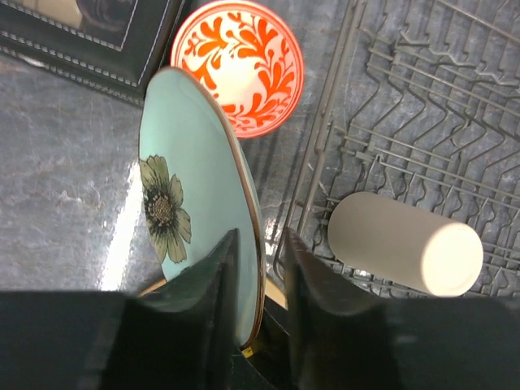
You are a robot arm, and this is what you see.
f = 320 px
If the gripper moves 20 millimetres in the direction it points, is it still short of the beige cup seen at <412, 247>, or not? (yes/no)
Yes
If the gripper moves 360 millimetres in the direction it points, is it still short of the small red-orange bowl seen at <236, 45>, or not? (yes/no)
No
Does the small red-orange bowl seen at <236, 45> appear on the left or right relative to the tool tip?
left
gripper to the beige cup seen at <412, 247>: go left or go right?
right
